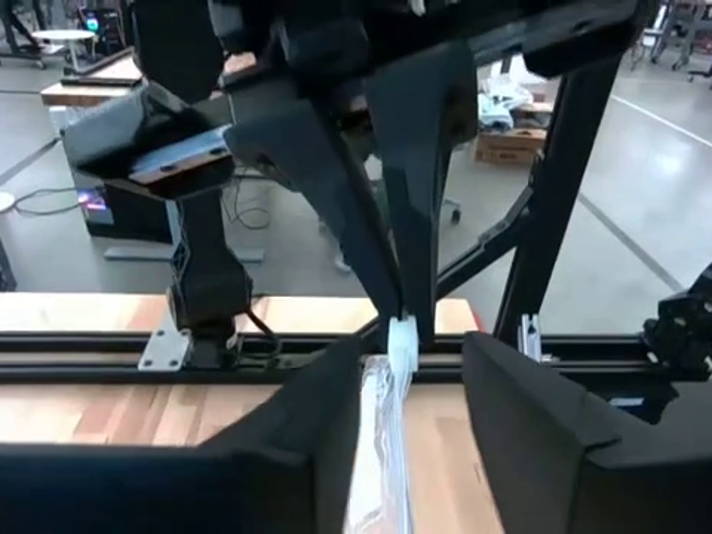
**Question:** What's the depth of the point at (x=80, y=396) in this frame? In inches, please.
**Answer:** Its depth is about 21.8 inches.

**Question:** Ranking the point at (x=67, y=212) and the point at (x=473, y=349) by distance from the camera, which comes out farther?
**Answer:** The point at (x=67, y=212) lies farther out.

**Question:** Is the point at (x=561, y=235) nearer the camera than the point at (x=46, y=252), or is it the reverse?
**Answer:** Closer: the point at (x=561, y=235)

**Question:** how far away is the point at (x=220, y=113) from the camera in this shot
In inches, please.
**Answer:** Close to 6.5 inches.

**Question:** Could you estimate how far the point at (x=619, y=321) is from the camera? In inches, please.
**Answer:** Approximately 78.1 inches.

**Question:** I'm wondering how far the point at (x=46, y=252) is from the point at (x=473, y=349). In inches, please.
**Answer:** approx 99.8 inches

